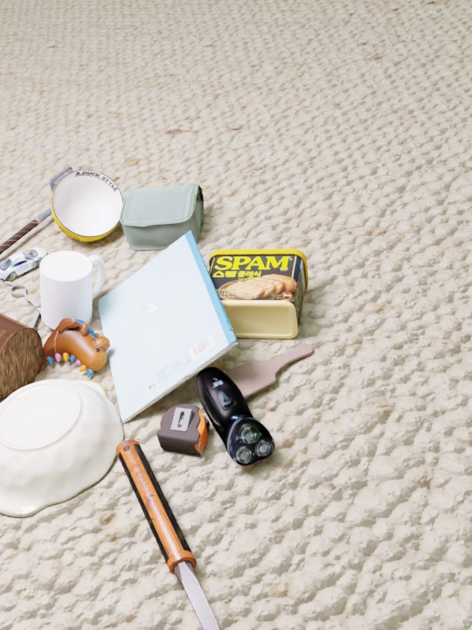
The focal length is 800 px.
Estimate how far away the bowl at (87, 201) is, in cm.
132.2
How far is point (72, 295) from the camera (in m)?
1.122
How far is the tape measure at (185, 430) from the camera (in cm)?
95.8
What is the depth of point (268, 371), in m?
1.013
